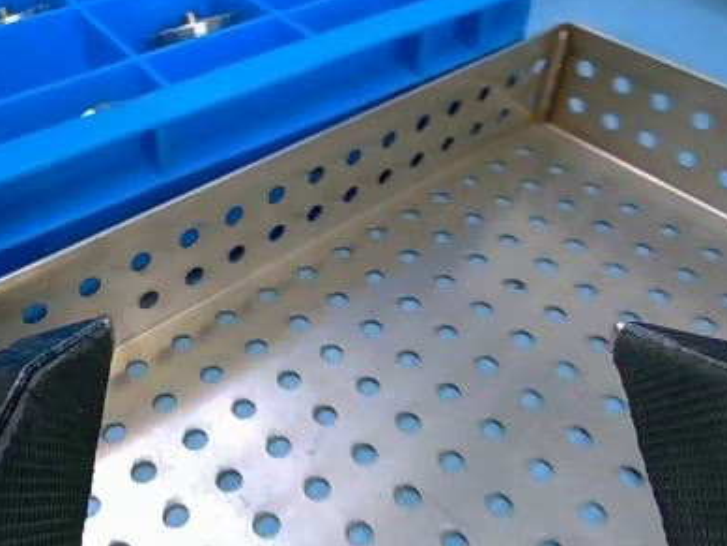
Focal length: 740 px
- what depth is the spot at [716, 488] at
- The distance from the camera to the spot at [716, 488] is 0.085 metres.
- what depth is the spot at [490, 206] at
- The distance from the camera to the spot at [490, 206] is 0.258 metres.
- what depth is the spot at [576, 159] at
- The distance from the camera to the spot at [576, 159] is 0.279 metres.
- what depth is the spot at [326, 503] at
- The distance from the camera to the spot at [326, 503] is 0.174 metres.
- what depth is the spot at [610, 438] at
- The distance from the camera to the spot at [610, 438] is 0.192 metres.
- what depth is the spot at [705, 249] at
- The distance from the camera to the spot at [705, 249] is 0.246 metres.
